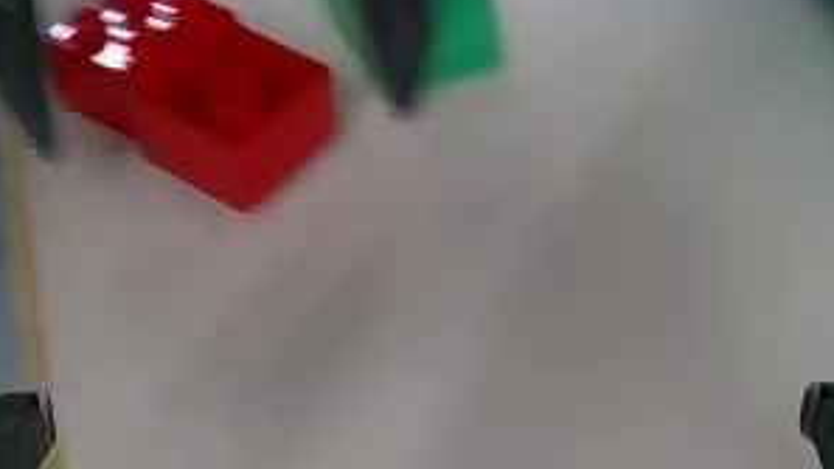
Nudging the red block at (192, 91) so it sits further from the image's vertical centre line means moving it which way, left or right?
(a) left
(b) right
Answer: a
If every pixel's y were replaced by height minus y, which side would the red block at (192, 91) land on, right or left?
(a) left
(b) right
Answer: a
